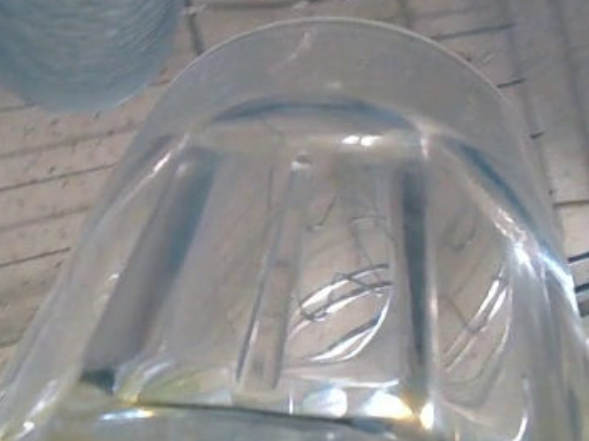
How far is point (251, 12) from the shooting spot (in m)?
0.319

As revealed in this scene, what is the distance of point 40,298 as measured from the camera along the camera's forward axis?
10.96 inches

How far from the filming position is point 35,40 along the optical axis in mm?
187

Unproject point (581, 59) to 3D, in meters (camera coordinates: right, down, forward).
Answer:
(0.172, -0.097, 0.397)

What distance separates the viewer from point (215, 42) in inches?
12.25

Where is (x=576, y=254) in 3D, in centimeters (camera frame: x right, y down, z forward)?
(16.5, 2.0, 38.8)

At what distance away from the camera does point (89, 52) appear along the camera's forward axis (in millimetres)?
196

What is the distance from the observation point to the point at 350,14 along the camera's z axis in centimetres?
34.0

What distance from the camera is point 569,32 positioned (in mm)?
394

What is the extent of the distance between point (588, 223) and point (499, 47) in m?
0.117

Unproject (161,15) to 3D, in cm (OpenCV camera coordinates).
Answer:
(-4.0, -6.2, 19.3)

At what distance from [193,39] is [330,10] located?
7.5 centimetres

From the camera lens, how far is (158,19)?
0.641ft

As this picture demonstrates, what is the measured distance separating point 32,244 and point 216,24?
0.441 ft

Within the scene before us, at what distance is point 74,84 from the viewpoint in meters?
0.225
